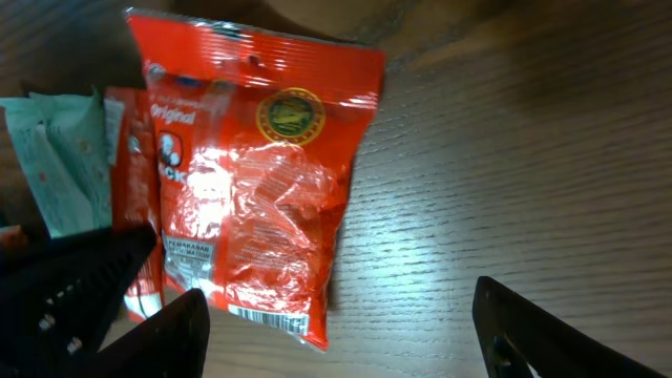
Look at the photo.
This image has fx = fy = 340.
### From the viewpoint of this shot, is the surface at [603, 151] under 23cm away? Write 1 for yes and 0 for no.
1

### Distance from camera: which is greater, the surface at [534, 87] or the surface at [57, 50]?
The surface at [57, 50]

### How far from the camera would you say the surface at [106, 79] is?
~19.9cm

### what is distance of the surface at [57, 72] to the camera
~20.9cm

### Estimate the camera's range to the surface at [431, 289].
~18.4cm

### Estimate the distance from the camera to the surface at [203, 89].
~15.2cm

